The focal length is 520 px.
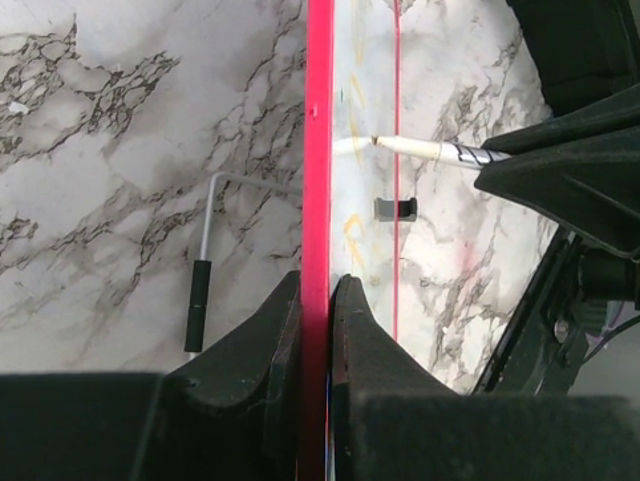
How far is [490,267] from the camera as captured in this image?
0.51 m

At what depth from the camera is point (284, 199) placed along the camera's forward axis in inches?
13.79

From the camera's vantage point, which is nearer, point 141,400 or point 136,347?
point 141,400

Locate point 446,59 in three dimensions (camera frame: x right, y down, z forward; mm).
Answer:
(117, -167, 468)

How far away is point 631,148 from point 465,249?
0.941ft

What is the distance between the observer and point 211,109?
0.32 metres

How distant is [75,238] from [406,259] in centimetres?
25.5

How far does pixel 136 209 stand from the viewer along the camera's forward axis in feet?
0.94

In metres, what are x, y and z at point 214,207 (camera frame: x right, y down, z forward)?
(-0.064, -0.020, 0.318)

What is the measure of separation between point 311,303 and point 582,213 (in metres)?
0.17

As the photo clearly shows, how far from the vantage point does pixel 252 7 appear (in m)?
0.34

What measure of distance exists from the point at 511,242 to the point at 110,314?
0.40m

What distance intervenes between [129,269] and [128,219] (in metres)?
0.03

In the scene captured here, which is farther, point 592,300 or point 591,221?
point 592,300

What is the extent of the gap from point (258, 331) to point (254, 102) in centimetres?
26.0

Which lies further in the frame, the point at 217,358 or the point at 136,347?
the point at 136,347

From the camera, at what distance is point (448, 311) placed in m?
0.46

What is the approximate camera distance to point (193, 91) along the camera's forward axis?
31.0cm

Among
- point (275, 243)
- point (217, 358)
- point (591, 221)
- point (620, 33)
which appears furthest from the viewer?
point (620, 33)

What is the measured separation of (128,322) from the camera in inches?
11.21

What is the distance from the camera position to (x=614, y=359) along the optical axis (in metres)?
0.68

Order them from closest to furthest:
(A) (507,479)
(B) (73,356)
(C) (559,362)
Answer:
(A) (507,479)
(B) (73,356)
(C) (559,362)

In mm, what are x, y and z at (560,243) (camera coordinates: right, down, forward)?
(280, 4, 593)
